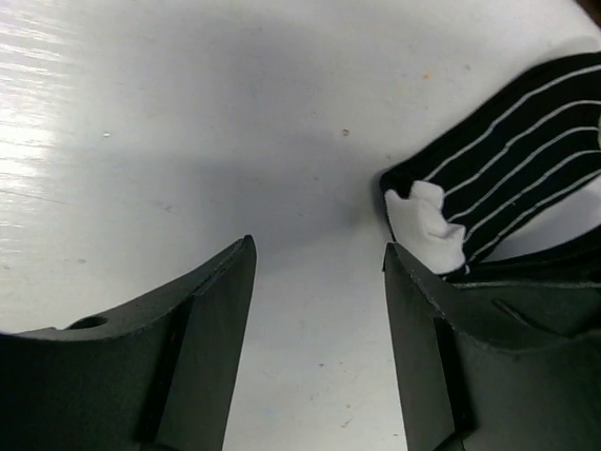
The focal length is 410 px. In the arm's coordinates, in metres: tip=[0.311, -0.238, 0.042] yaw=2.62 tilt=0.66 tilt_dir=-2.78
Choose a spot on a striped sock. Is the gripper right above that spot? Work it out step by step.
Striped sock: pixel (555, 129)
Where the gripper would land: (289, 217)
Gap right in the picture ≈ 0.135 m
Gap up in the picture ≈ 0.030 m
Picture right, in the arm's axes = (cos(yaw), sin(yaw)) = (cos(2.62), sin(2.62)) = (-0.867, 0.498)
Picture up, in the arm's axes = (-sin(yaw), cos(yaw)) = (-0.498, -0.867)
Move = gap right * picture right + gap up * picture up = 0.135 * (-0.867, 0.498) + 0.030 * (-0.498, -0.867) = (-0.132, 0.041) m
Goal = tip + move = (0.311, -0.238) + (-0.132, 0.041) = (0.179, -0.197) m
Distance to move = sqrt((-0.132)^2 + 0.041^2) = 0.138 m
Lined up (within 0.02 m)? 0.138 >= 0.02, so no
